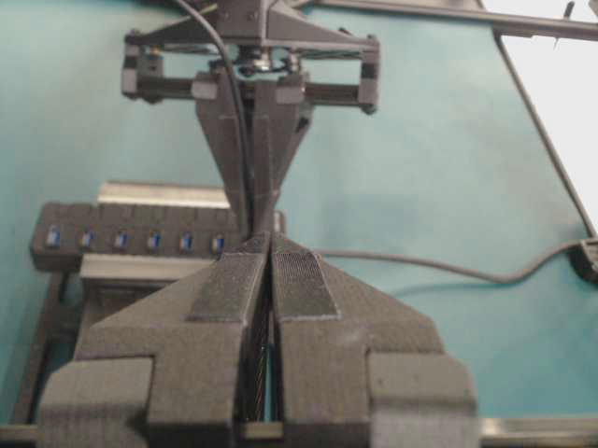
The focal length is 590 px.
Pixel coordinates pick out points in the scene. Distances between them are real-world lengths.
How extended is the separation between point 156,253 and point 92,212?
0.187 ft

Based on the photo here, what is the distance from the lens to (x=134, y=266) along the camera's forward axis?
1.209ft

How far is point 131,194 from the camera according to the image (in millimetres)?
411

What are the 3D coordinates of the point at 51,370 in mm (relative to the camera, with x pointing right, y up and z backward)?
(-149, -95, -374)

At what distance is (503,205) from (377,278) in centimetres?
15.0

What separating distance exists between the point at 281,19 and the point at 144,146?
25.9 cm

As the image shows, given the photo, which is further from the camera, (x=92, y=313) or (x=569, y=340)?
(x=569, y=340)

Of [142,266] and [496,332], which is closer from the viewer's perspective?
[142,266]

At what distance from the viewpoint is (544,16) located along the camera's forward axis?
29.28 inches

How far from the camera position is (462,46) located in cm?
69.2

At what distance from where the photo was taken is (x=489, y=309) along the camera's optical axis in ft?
1.453

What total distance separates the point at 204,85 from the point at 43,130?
0.270 meters

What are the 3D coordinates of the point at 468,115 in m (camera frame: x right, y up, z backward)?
(0.184, 0.107, -0.603)

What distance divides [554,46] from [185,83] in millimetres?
554

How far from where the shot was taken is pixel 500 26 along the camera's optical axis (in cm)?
72.8

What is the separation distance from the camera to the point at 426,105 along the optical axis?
0.606 m

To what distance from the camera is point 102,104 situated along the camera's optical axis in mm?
553

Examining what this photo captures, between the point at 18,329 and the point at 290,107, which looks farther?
the point at 18,329

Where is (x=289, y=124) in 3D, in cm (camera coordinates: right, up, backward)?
(0.1, 5.0, -31.2)

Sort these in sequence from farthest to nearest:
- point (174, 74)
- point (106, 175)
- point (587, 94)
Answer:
1. point (587, 94)
2. point (174, 74)
3. point (106, 175)

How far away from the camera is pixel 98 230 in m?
0.385

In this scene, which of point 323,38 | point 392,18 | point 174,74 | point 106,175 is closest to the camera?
point 323,38

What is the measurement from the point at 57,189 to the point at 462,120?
1.266 ft
